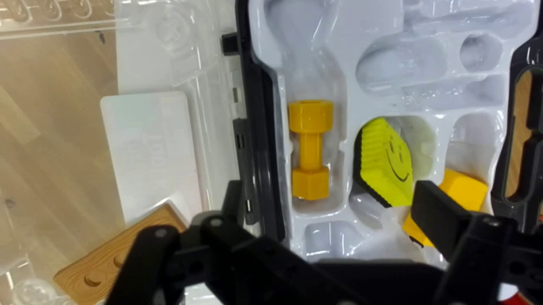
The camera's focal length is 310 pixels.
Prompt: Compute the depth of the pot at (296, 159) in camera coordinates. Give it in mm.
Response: no pot visible

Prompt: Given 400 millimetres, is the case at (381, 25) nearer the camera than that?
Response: yes

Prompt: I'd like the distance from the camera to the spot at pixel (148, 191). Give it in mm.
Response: about 261 millimetres

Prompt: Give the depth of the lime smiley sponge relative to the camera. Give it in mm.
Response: about 212 millimetres

